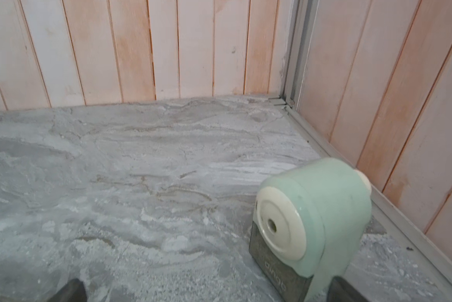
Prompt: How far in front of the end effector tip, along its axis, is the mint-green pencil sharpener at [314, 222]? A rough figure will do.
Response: Looks like 6 cm.

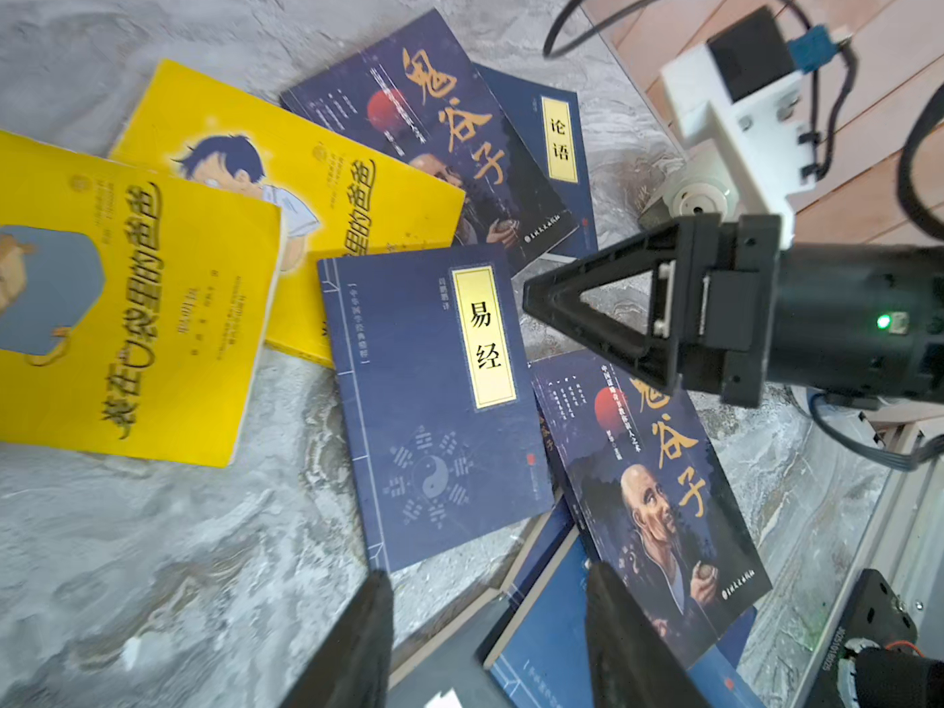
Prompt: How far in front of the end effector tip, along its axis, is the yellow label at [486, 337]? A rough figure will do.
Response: Looks like 22 cm.

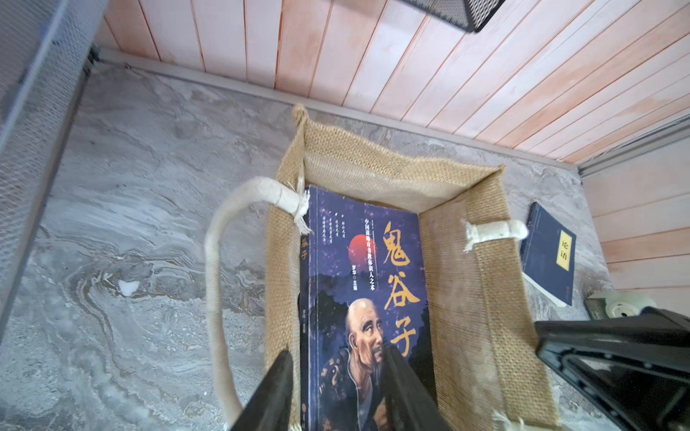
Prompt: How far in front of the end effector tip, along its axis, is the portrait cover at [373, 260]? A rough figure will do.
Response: Looks like 14 cm.

